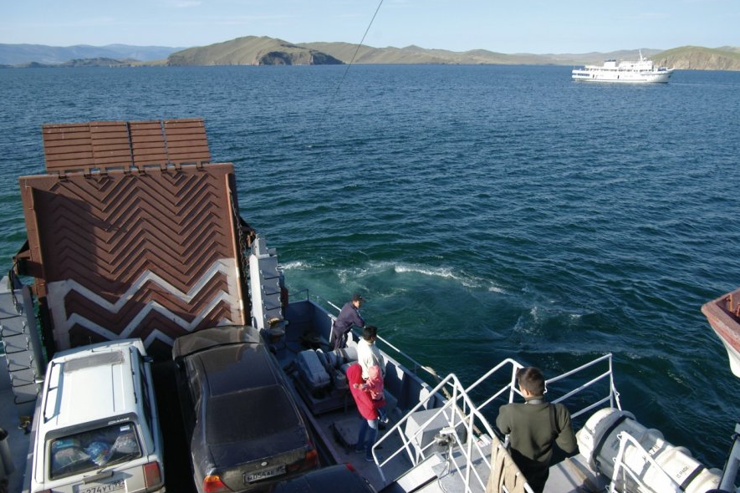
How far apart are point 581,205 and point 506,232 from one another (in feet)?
24.1

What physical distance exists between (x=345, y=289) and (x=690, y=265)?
1620cm

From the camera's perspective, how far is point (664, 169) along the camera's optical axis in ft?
135

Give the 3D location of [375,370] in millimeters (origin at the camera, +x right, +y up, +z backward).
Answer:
(76, -1884, -8108)

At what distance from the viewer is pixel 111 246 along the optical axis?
10707mm

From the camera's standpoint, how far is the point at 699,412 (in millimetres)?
15422

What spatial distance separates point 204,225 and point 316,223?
17706mm

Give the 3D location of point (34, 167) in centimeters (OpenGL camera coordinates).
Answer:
(-2322, 547, -3697)

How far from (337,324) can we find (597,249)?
19.7m

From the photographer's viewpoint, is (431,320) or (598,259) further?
(598,259)

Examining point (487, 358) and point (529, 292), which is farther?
point (529, 292)

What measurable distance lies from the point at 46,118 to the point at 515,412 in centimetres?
6946

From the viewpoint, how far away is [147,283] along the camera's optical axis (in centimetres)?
1102

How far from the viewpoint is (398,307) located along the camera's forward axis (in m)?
20.3

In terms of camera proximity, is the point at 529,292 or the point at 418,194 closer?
the point at 529,292

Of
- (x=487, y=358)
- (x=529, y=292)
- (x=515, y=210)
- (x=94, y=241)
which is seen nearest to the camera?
(x=94, y=241)

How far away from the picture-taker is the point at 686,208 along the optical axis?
32447 millimetres

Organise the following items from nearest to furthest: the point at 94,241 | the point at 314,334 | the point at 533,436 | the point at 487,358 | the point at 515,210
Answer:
the point at 533,436 < the point at 94,241 < the point at 314,334 < the point at 487,358 < the point at 515,210

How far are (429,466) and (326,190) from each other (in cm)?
2870

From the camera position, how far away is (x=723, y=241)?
27.2 m

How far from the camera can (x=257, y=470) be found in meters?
6.78

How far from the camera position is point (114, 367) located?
8290 millimetres

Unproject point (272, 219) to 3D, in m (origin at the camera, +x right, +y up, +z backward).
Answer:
(-5.40, 1.50, -29.47)
